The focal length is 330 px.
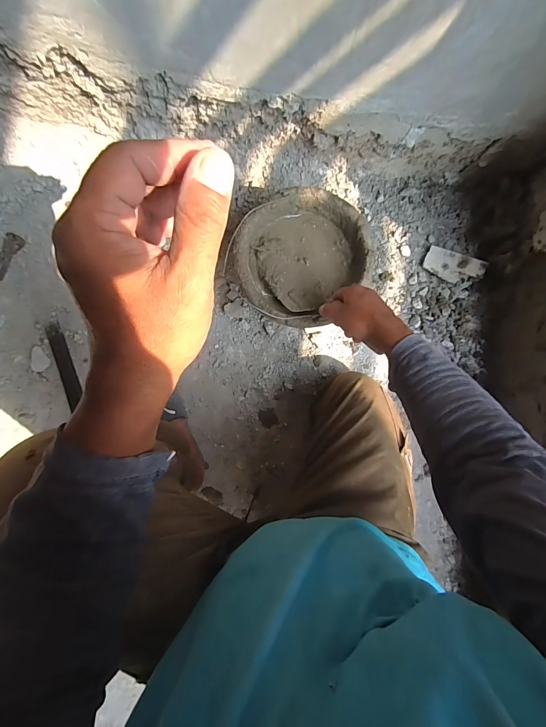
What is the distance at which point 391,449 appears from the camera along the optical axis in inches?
21.39

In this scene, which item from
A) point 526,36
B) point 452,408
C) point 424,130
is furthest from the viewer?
point 424,130

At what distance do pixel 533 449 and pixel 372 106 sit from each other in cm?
56.9

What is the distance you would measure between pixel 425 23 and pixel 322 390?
553 millimetres

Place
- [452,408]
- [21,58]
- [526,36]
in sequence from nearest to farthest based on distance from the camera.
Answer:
1. [452,408]
2. [526,36]
3. [21,58]

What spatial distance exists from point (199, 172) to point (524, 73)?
61.9 cm

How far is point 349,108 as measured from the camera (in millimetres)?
549

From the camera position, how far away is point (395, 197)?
762 millimetres

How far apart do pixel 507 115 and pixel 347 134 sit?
267 mm

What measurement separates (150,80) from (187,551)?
0.684m

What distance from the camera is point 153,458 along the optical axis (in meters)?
0.204

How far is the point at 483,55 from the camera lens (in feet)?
1.489

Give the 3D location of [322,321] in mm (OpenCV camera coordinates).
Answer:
(88, -76, 584)

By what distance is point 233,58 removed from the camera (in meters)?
0.472

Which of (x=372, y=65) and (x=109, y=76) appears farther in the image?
(x=109, y=76)

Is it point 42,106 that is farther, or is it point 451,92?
point 42,106

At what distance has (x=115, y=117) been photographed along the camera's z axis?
2.051 feet

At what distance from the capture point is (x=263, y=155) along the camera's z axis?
0.698 m

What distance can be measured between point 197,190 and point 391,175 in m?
0.775

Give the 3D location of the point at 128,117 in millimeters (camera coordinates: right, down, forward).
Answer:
(-276, -472, 622)

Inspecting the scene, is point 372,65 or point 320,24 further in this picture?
point 372,65

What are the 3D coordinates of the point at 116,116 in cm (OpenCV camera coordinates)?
(-30.0, -47.4, 62.4)

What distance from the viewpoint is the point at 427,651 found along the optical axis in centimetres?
19.5
